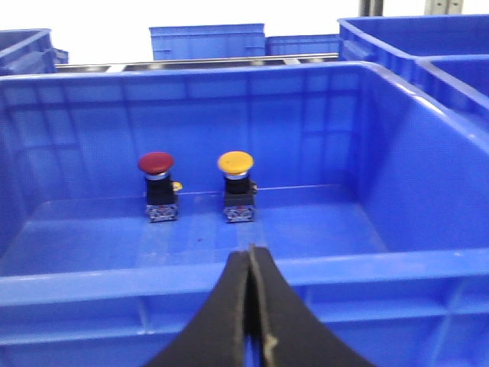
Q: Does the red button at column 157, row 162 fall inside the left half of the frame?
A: yes
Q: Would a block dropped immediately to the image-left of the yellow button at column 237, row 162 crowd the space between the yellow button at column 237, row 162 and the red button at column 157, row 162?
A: yes
